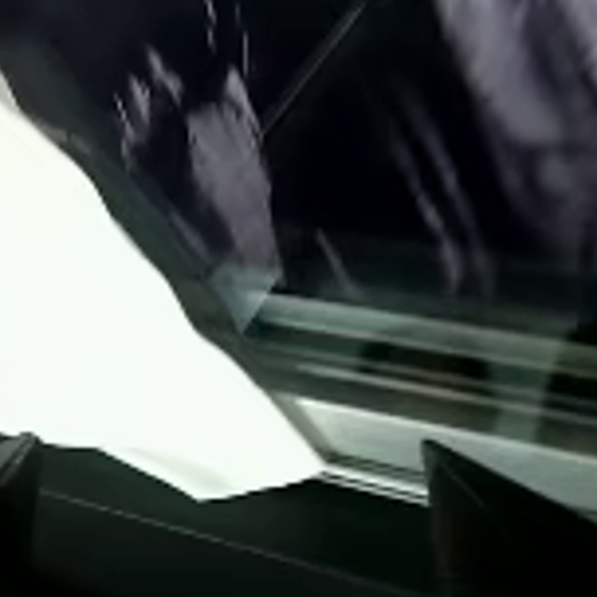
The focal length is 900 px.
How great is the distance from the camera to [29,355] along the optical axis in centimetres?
36.0

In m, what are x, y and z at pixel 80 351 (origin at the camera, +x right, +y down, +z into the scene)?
(-0.085, 0.021, 0.348)

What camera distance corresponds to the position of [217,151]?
11.45 inches

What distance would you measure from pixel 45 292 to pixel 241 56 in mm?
128

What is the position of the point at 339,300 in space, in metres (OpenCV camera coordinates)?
(0.014, 0.001, 0.307)

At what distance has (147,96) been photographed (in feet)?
0.94

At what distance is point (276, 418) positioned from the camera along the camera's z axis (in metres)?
0.34

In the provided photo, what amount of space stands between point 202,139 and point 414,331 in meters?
0.09

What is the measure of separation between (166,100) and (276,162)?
0.04 m

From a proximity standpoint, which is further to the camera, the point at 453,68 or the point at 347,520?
the point at 347,520

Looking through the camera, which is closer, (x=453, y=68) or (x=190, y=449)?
(x=453, y=68)

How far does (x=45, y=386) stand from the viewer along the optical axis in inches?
14.34

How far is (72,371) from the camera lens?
0.35m

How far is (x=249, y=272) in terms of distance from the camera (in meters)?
0.31

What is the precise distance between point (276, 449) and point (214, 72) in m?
0.14

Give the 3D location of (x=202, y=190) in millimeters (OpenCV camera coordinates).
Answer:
(-32, -36, 301)

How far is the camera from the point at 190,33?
272mm

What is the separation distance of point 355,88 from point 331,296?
73 millimetres

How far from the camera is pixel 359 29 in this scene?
25.7cm
